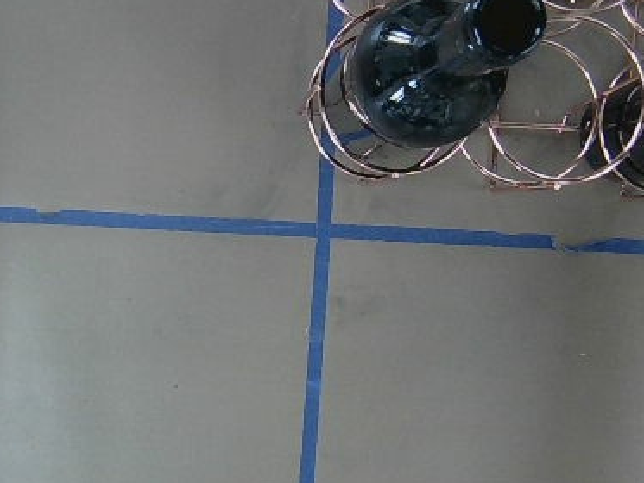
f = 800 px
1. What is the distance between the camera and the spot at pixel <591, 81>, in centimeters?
51.8 cm
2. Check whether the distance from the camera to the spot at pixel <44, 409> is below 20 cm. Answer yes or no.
no
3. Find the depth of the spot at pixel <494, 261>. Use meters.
0.550 m
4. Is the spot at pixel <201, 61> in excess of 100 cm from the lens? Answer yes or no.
no
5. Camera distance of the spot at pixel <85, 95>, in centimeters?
51.6 cm
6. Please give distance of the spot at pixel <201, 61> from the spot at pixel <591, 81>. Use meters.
0.243 m
